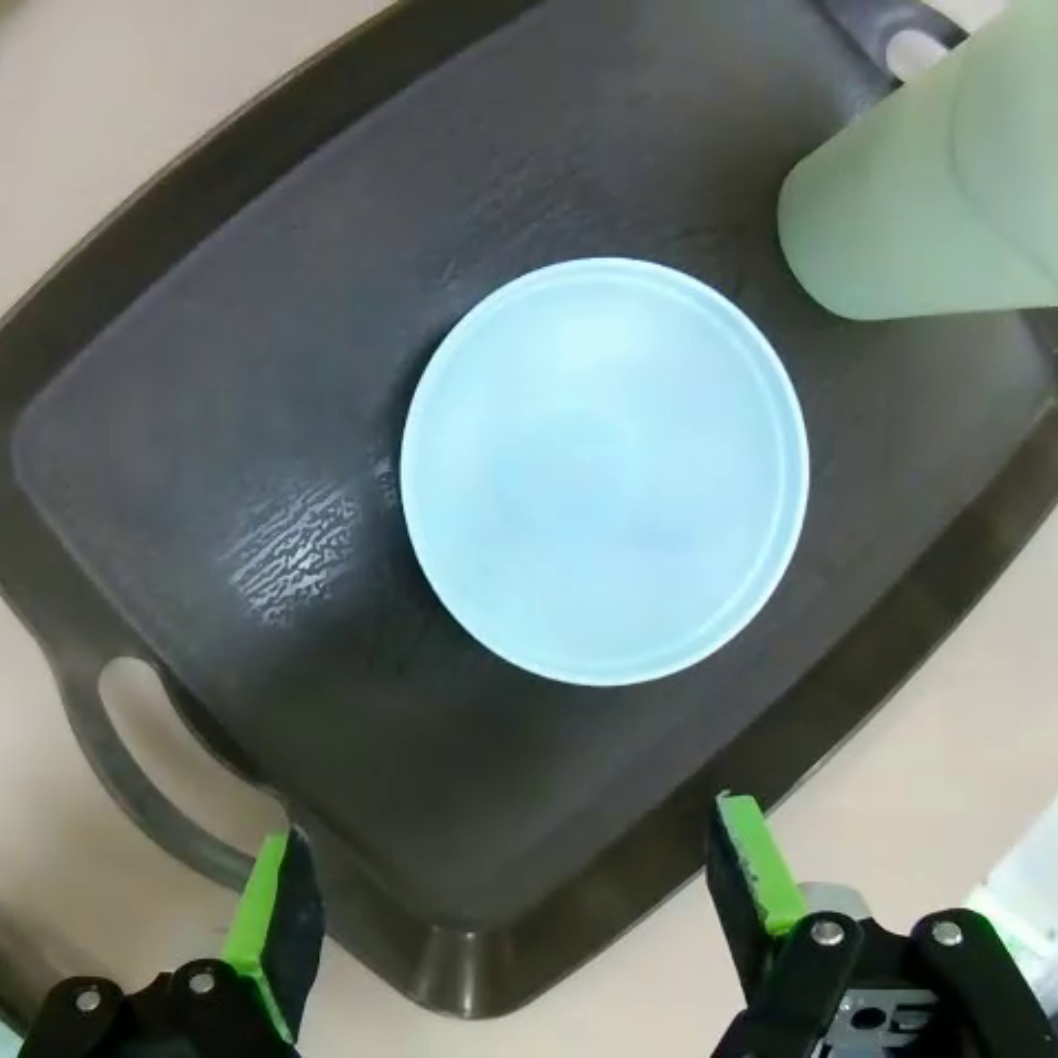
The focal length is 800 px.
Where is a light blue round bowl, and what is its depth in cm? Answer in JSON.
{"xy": [605, 446], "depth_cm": 21.8}
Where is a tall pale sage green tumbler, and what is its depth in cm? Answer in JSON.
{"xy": [1021, 177], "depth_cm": 12.7}
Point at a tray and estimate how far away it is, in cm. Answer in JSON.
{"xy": [164, 446], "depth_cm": 23.5}
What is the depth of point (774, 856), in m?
0.11
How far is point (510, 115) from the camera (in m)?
0.24
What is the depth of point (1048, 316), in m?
0.26
